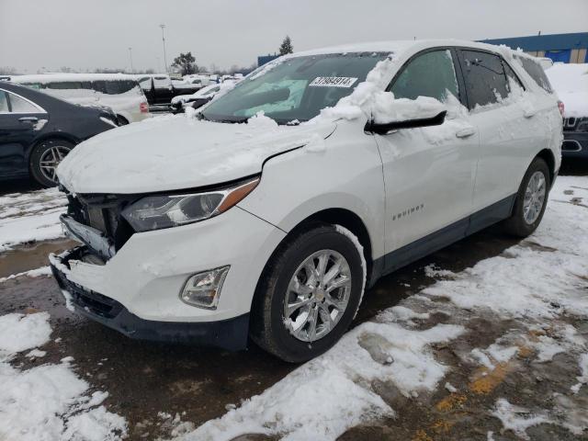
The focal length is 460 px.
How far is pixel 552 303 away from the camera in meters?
3.03

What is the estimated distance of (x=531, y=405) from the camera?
2.12m

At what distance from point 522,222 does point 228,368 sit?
3007 millimetres

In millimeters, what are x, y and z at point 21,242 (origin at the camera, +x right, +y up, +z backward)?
(-2600, -206, -4348)

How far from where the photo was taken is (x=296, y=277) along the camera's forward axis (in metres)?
2.25

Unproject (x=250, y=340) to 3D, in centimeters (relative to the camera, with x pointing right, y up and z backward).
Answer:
(-25, -69, -262)

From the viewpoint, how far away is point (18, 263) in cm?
392

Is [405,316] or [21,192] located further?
[21,192]

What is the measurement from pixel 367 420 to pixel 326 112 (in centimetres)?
162

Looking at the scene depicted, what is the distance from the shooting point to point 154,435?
6.51ft

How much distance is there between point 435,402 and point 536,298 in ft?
4.62

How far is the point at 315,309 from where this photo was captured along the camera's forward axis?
7.83 ft

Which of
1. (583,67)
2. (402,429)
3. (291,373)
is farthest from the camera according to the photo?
(583,67)

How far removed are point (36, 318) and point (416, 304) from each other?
8.24 ft

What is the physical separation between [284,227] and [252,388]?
844 mm

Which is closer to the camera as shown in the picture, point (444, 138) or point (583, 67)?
point (444, 138)

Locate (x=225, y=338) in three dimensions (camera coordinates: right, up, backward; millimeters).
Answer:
(-313, -540, -2082)

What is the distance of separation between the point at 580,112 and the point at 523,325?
512cm

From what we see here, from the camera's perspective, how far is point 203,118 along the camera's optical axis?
3.19 m

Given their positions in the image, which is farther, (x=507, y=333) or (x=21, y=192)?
(x=21, y=192)

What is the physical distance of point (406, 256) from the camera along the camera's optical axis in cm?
291

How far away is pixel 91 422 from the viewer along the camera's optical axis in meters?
2.05

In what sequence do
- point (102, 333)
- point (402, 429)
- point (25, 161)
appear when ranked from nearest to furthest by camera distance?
point (402, 429), point (102, 333), point (25, 161)
